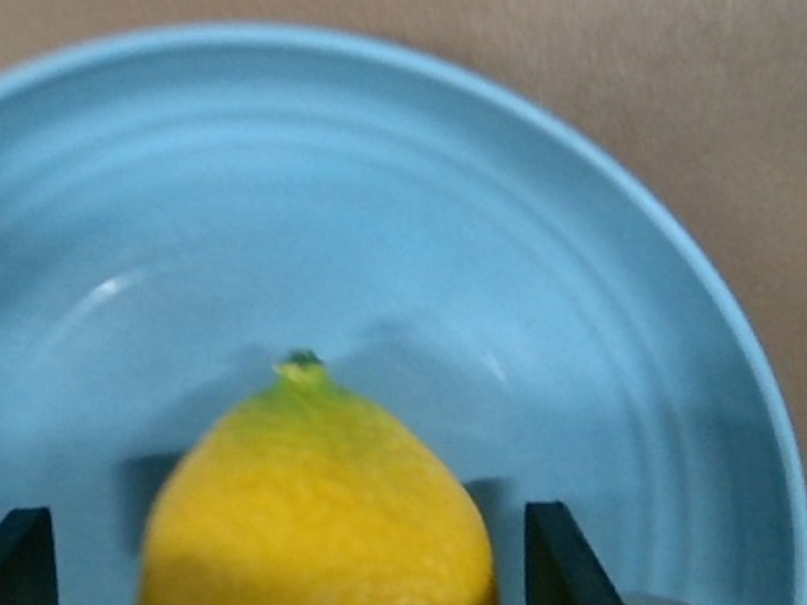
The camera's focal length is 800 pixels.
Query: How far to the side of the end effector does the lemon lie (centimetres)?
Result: 0.6 centimetres to the right
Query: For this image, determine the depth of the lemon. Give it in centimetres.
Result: 10.8 centimetres
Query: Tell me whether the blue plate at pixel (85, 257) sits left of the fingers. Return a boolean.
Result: True
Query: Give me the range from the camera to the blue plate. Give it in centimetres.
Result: 15.5 centimetres
